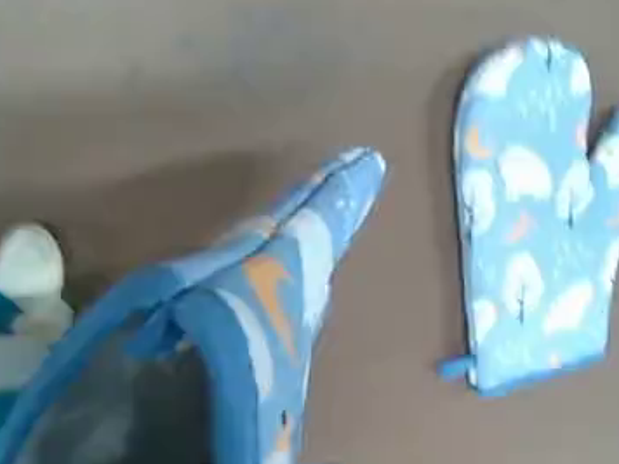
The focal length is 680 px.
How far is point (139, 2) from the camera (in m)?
0.362
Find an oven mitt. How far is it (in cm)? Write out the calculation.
Location: (545, 207)
Endpoints: (493, 394), (571, 50)
Size in pixels = √((571 - 493)² + (394 - 50)²) = 353 px
Real size ≈ 25.8 cm
Distance = focal length × real size / size in pixels = 680 × 25.8 / 353 = 49.7 cm
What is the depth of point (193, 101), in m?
0.391
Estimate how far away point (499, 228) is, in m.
0.475
